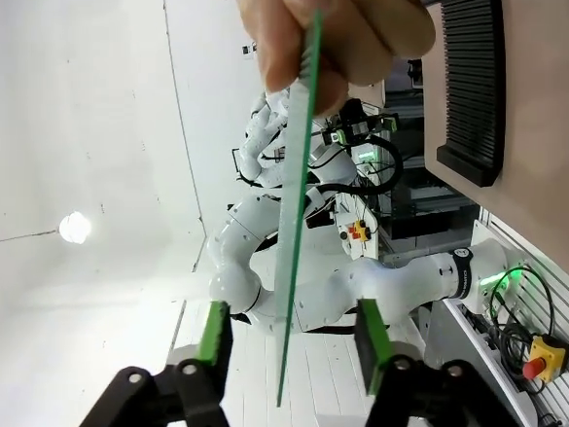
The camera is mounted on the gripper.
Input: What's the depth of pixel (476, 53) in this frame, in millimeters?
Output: The camera is 513 millimeters from pixel (476, 53).
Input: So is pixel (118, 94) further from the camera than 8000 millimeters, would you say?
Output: no
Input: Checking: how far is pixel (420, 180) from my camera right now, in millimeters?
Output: Roughly 2181 millimeters.
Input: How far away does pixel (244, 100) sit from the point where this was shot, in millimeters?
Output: Pixel (244, 100) sits about 4842 millimeters away.
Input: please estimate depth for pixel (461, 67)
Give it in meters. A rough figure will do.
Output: Looks like 0.58 meters.
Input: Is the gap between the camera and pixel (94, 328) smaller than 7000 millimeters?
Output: yes
